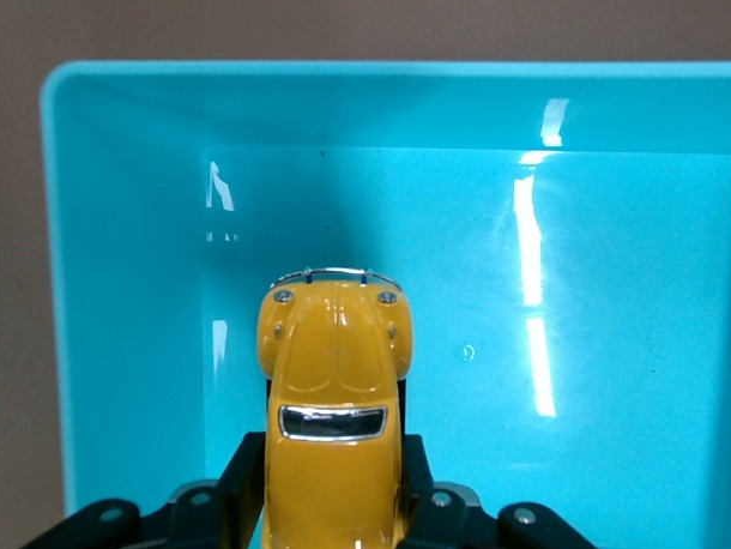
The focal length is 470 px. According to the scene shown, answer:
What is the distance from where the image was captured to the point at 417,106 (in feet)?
0.57

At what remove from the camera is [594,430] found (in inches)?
9.84

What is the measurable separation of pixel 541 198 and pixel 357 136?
0.10 metres

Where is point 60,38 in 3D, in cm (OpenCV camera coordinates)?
(-16.6, -12.8, 25.1)

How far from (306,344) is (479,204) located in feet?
0.46

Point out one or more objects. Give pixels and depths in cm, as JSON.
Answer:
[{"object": "tiny yellow beetle-shaped toy car", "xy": [331, 428], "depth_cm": 13.1}]

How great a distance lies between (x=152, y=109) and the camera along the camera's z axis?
18.9 centimetres

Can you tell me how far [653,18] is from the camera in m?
0.22

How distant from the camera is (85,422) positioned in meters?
0.17

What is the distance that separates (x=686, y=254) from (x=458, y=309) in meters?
0.12

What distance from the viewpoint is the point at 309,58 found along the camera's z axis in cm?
23.9

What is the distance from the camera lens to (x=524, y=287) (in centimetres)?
24.3

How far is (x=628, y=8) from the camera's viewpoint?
0.733 feet

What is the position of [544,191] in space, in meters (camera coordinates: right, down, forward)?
(0.091, -0.042, 0.236)

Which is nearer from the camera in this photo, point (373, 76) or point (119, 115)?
point (373, 76)

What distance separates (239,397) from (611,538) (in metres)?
0.23

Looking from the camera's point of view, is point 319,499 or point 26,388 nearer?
point 319,499
